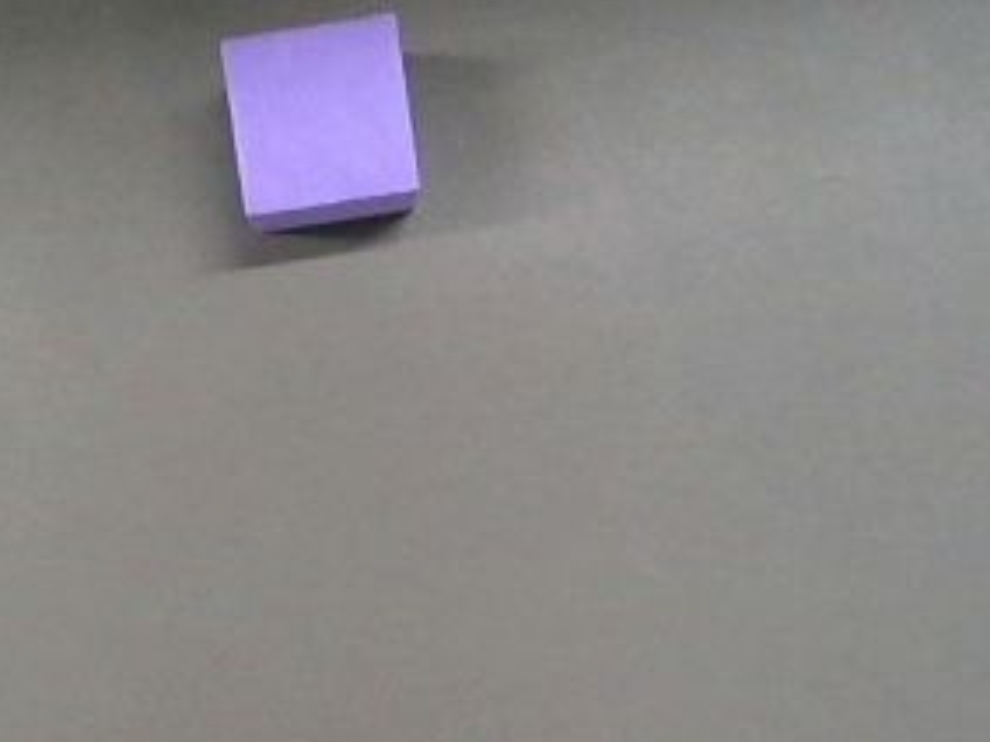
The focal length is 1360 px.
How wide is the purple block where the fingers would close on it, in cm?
5.8 centimetres.

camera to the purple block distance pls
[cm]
46.1 centimetres.

